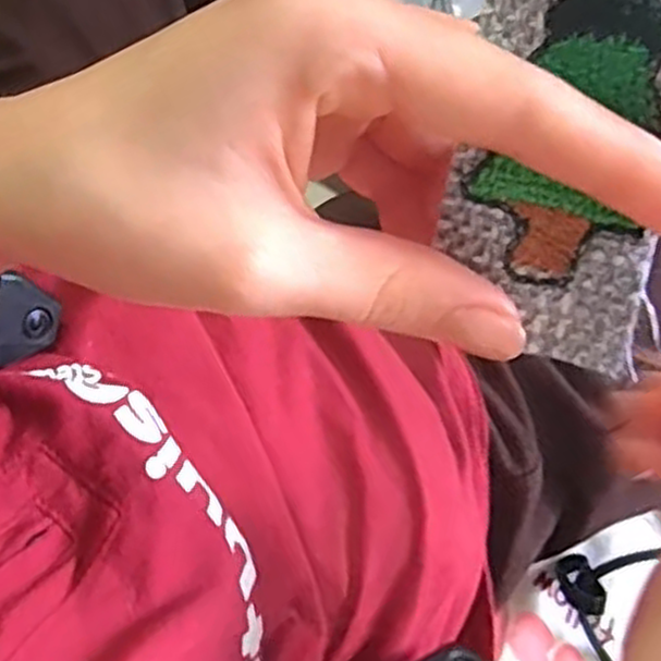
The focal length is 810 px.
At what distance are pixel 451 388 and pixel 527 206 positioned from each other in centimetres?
24.5

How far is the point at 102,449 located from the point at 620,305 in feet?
0.499

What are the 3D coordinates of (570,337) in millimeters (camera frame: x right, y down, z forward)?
(43, 0, 158)

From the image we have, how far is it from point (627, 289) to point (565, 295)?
1.0 cm

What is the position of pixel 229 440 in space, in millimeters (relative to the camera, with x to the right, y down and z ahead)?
(-37, 38, 299)

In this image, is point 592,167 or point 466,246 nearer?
point 592,167

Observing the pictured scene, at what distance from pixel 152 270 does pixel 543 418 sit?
0.336 meters

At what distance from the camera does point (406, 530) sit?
0.336 meters

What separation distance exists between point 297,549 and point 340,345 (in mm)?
79

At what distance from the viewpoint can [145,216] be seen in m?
0.132

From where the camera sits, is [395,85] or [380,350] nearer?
[395,85]

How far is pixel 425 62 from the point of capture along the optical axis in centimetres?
12.7

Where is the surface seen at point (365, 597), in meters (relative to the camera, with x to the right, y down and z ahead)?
(0.011, 0.097, 0.329)

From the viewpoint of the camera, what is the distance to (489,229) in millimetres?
156

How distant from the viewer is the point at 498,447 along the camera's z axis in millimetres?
416

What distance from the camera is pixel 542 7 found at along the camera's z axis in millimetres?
135

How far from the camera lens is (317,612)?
31.5 cm

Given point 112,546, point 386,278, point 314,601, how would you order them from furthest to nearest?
point 314,601, point 112,546, point 386,278

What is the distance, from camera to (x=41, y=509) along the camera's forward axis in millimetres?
237

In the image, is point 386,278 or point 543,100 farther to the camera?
point 386,278

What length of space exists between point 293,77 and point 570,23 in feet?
0.154

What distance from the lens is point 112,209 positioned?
0.132 meters

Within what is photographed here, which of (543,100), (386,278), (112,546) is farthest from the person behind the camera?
(112,546)
